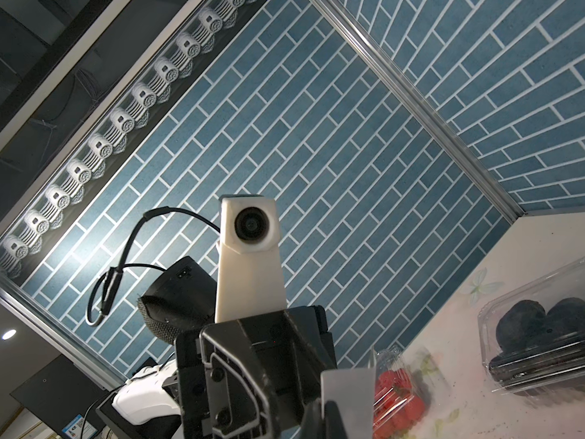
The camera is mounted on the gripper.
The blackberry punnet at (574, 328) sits 33.7cm from the camera.
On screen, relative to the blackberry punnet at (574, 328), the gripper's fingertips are lower.
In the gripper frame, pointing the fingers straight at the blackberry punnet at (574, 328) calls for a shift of 31.4cm to the right and 13.7cm down.
